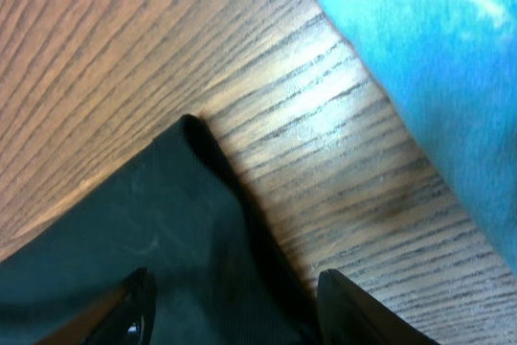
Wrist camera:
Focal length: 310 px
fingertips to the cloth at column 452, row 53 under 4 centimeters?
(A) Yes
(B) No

(B) No

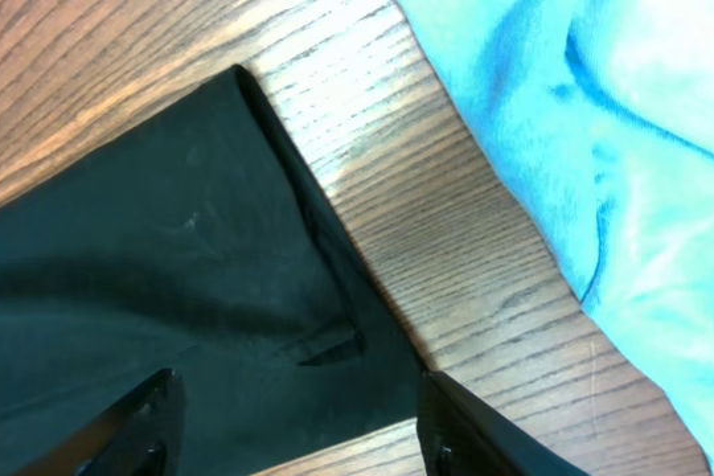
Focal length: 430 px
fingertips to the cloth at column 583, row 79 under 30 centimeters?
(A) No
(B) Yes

(B) Yes

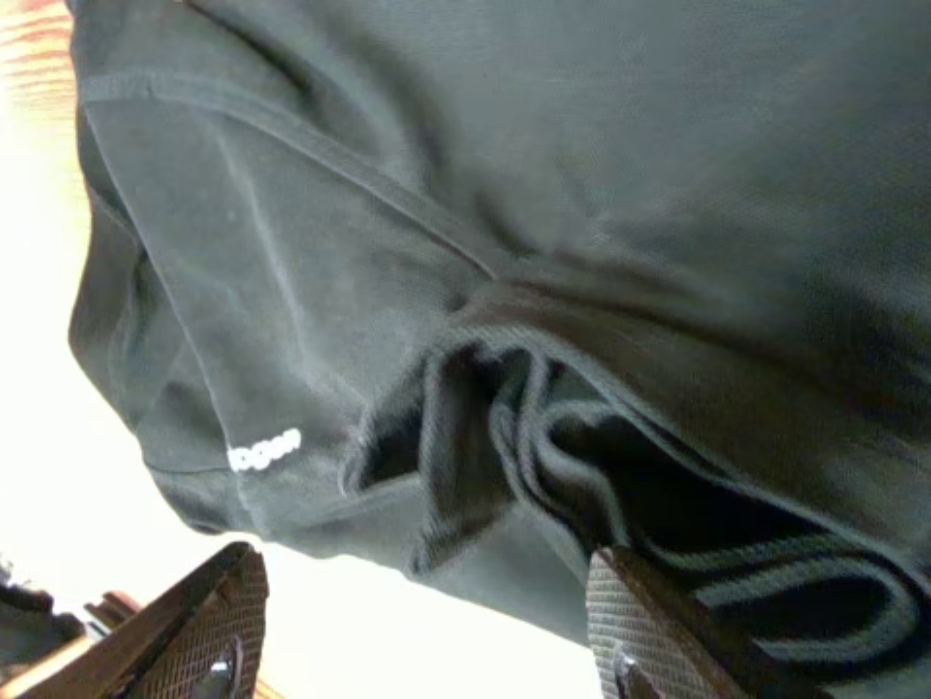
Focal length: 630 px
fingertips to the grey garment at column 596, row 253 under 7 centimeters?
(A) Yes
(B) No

(B) No

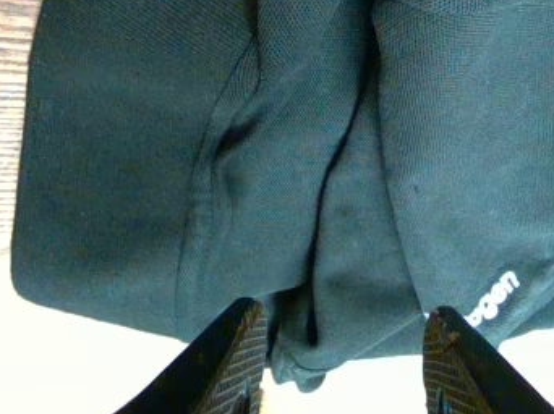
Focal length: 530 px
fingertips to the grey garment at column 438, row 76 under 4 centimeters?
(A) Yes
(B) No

(B) No

